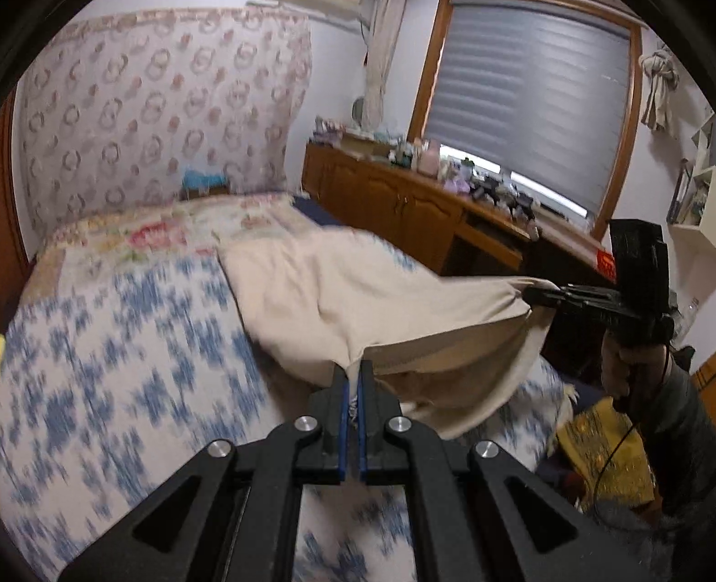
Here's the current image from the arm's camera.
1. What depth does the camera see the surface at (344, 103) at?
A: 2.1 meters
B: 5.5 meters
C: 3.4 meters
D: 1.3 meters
A
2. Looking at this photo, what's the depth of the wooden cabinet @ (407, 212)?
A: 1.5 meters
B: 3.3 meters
A
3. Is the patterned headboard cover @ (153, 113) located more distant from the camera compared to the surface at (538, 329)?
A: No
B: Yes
B
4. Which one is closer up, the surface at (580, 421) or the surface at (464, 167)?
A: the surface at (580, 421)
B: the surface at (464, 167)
A
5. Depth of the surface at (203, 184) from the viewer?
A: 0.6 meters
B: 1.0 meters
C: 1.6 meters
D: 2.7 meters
C
